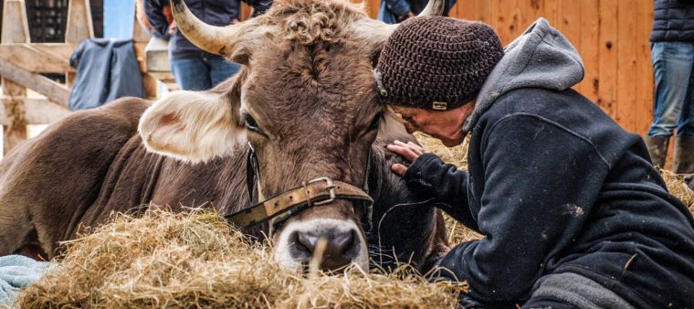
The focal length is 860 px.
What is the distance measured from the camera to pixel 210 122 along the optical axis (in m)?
4.30

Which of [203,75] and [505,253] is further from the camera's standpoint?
[203,75]

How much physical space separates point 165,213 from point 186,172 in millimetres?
888

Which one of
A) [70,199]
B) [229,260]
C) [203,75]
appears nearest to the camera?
[229,260]

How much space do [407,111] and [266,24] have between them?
106 centimetres

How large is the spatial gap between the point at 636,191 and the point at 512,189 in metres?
0.43

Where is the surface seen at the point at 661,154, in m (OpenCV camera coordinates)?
(2.77, 0.00, 7.62)

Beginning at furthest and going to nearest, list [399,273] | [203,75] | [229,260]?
[203,75] > [399,273] > [229,260]

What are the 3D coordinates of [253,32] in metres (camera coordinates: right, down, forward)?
(-0.44, -0.57, 4.07)

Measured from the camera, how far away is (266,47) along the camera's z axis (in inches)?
155

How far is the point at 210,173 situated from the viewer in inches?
186

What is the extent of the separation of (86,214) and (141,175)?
17.6 inches

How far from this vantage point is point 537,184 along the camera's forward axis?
111 inches

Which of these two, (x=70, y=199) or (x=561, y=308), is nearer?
(x=561, y=308)

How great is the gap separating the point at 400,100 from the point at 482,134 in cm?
40

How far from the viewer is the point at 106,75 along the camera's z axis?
34.7ft

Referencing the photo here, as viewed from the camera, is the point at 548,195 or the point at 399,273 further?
the point at 399,273

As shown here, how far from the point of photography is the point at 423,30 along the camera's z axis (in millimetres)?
3174

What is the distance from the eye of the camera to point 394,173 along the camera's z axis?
13.7 ft

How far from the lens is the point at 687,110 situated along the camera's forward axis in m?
7.62

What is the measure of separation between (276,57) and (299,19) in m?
0.23

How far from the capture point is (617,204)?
2.88m

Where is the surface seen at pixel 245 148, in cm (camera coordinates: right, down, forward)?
(-53, -3, 452)
